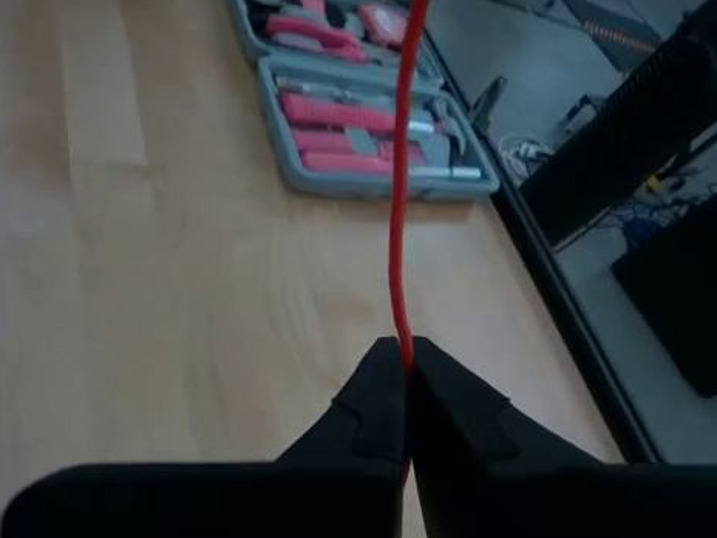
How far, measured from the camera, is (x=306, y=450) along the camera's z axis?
6.0 centimetres

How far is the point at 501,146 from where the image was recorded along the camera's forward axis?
2132mm

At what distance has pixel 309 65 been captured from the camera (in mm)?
407

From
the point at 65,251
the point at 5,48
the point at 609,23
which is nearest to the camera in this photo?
the point at 65,251

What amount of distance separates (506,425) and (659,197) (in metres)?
2.607

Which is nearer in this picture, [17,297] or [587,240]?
[17,297]

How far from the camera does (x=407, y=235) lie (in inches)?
15.38

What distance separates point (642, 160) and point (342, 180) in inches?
26.80

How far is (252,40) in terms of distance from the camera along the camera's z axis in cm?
39.6

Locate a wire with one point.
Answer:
[400,326]

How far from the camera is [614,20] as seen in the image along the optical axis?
11.857 feet

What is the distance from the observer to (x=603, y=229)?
2.159m

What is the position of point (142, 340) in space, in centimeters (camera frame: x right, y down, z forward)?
(-11.0, 3.7, 25.5)

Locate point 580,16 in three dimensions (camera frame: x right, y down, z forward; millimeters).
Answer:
(1510, -1720, 3403)

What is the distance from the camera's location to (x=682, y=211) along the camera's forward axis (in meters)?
2.223

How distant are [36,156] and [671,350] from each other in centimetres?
213.5

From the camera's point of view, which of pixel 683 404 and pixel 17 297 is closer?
pixel 17 297

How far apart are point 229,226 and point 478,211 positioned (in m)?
0.232
